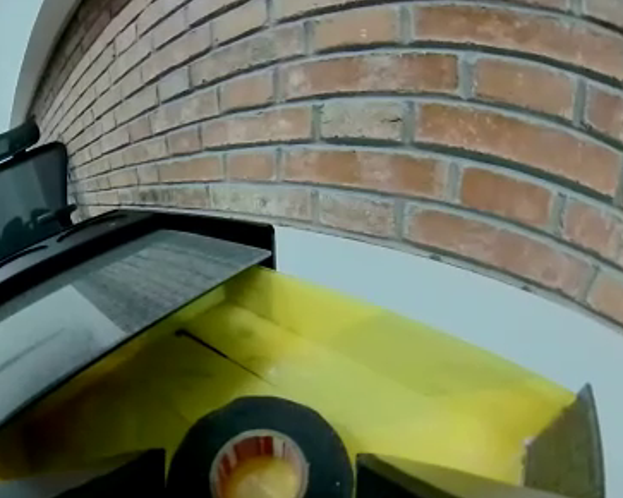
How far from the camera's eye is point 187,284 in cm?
12.8

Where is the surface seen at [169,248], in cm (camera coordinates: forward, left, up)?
(17.6, 10.4, 0.5)

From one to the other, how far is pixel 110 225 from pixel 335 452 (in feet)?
0.849

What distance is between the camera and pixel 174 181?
21.13 inches

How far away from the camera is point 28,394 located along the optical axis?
50mm

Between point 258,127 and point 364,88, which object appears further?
point 258,127

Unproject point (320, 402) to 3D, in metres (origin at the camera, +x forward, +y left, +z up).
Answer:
(0.121, -0.007, -0.080)

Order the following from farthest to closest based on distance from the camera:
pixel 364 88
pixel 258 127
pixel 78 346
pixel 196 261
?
pixel 258 127 > pixel 364 88 > pixel 196 261 > pixel 78 346

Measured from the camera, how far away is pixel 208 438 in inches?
3.05

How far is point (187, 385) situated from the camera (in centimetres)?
12.2

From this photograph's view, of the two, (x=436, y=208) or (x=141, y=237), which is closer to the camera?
(x=141, y=237)

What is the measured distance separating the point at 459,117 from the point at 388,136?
0.261 feet

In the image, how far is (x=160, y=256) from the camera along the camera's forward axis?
0.534 ft

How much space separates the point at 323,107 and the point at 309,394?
33.6 centimetres

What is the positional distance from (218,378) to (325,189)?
0.298 meters

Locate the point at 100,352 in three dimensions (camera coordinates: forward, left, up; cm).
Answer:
(7.6, 8.4, -3.8)

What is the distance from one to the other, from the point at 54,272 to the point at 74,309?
8.3 centimetres

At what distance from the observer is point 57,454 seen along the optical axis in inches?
2.65

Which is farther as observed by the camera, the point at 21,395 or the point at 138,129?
the point at 138,129

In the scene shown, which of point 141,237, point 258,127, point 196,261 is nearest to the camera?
point 196,261

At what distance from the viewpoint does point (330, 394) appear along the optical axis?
0.414 ft

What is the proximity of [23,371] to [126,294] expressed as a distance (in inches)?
2.60

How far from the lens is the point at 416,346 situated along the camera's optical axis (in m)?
0.128
